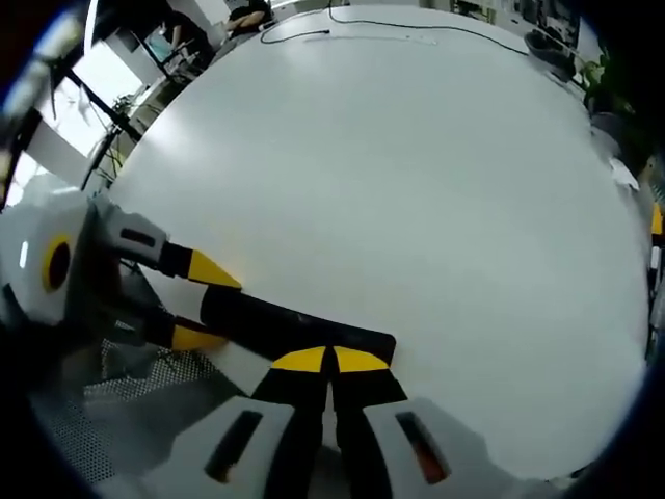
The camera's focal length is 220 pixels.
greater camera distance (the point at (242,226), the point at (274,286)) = The point at (242,226).
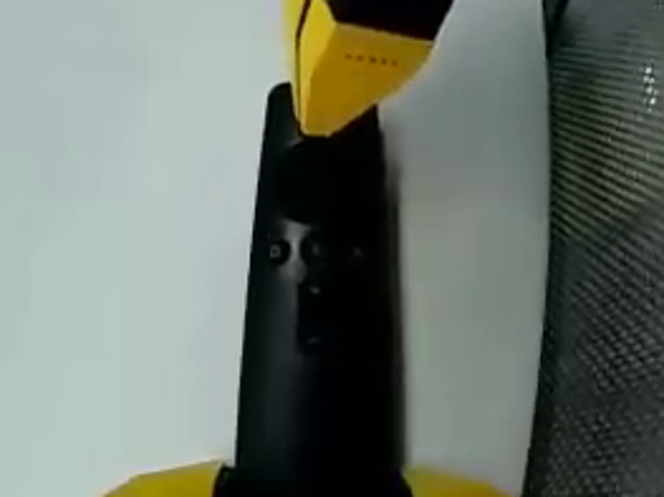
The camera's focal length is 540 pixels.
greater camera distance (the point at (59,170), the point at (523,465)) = The point at (59,170).
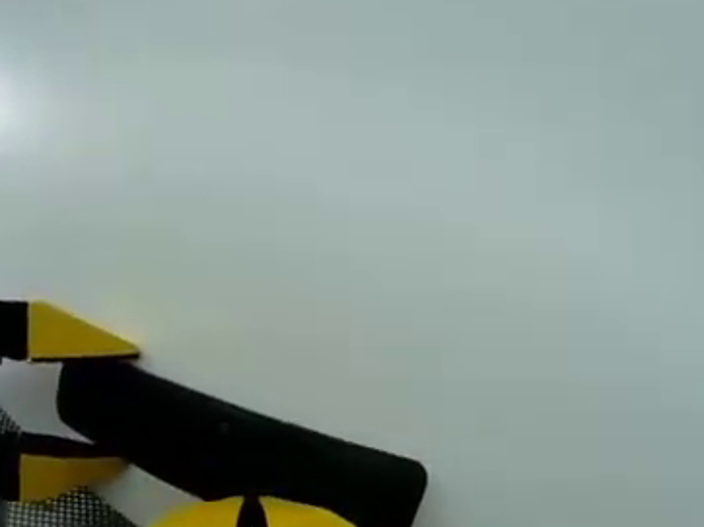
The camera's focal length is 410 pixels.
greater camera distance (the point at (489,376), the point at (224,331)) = The point at (224,331).
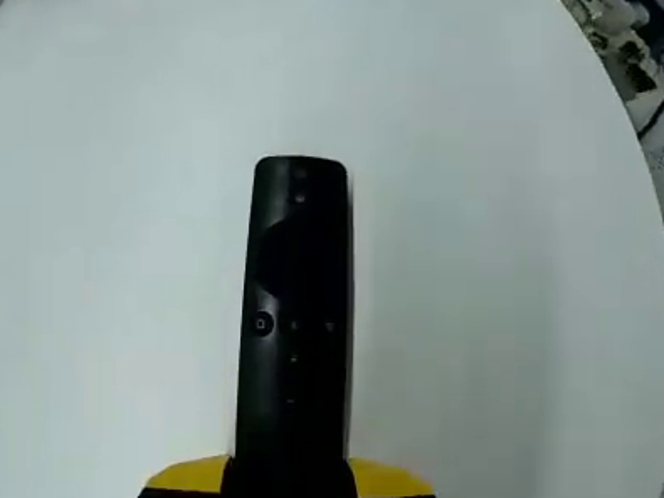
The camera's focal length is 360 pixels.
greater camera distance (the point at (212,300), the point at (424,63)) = The point at (424,63).
